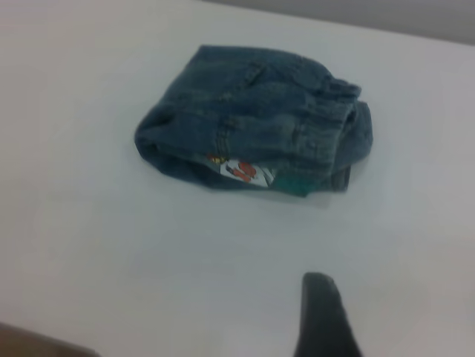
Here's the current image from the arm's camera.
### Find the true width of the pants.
26.7 cm

